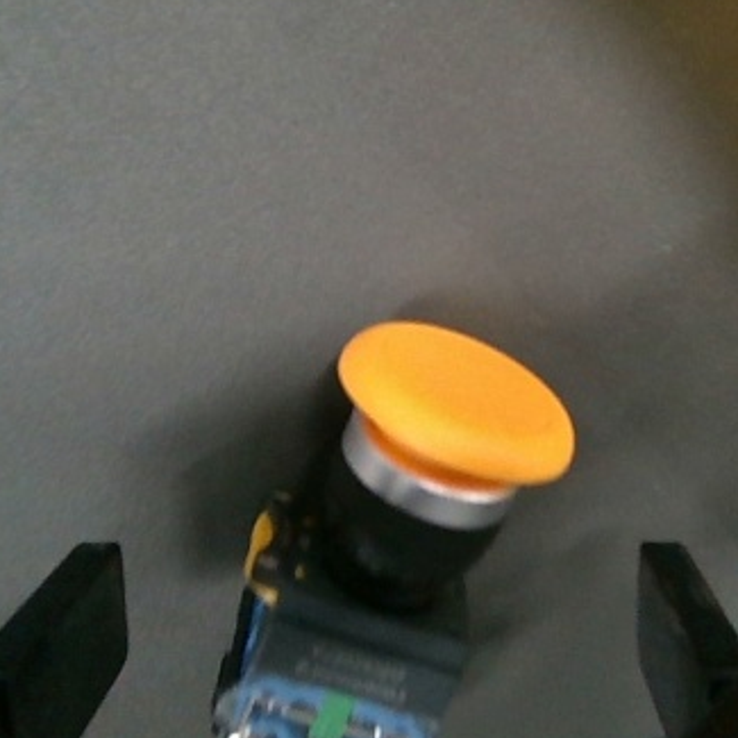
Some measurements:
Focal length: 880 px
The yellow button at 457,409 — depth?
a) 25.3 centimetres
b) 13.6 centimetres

b) 13.6 centimetres

